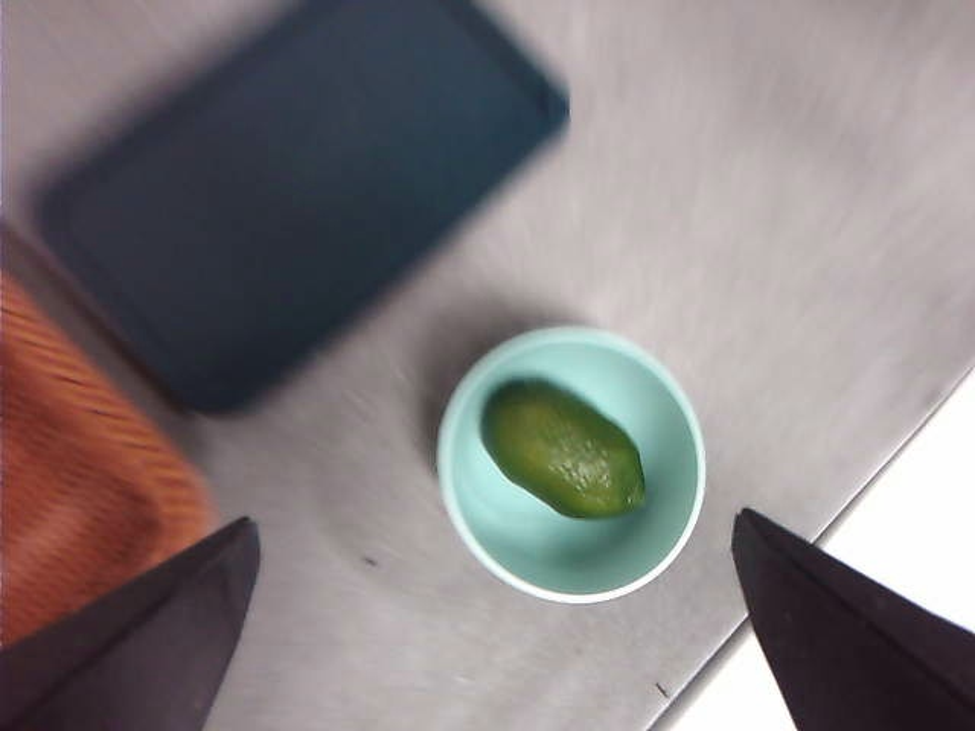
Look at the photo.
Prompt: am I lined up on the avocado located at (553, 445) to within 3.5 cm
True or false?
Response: false

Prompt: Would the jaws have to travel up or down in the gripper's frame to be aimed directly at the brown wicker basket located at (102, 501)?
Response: down

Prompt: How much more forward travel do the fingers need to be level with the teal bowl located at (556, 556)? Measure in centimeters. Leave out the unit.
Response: 18.0

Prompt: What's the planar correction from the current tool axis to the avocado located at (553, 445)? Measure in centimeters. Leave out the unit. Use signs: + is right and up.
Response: [2.5, -7.8]

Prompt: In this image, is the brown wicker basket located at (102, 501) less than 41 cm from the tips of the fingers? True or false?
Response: true

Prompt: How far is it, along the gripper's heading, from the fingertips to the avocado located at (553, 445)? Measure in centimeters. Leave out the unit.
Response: 18.7

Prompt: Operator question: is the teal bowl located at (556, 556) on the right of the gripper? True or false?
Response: true

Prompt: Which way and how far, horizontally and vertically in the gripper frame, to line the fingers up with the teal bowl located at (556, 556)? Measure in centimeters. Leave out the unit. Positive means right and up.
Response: [2.7, -13.5]

